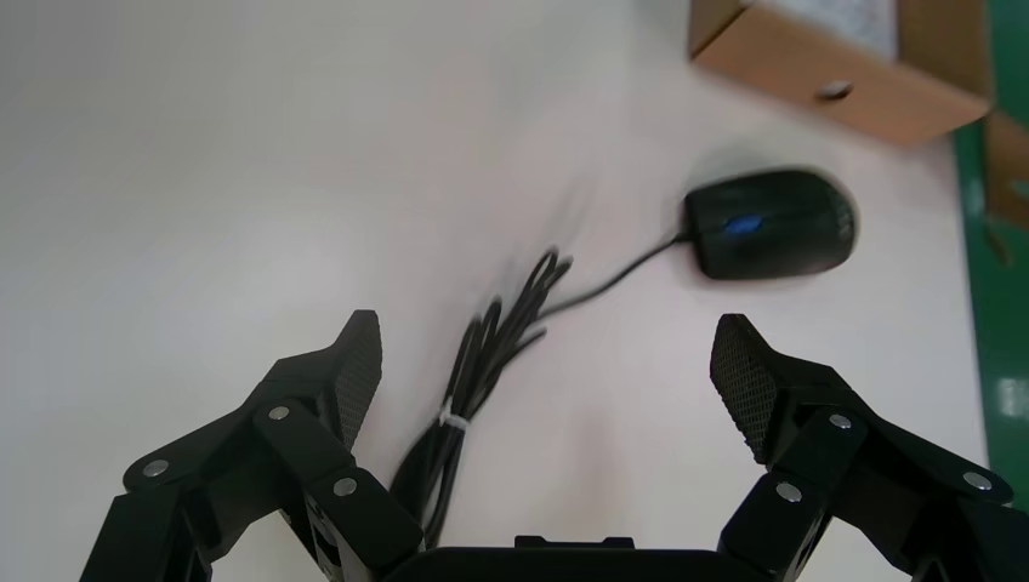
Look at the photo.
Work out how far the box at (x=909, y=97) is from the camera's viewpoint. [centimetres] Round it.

30 cm.

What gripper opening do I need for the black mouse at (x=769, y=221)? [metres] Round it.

0.05 m.

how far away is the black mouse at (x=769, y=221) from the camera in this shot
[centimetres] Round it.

26 cm.

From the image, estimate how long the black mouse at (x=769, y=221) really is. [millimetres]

86 mm.

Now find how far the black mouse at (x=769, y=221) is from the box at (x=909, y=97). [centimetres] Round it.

13 cm.

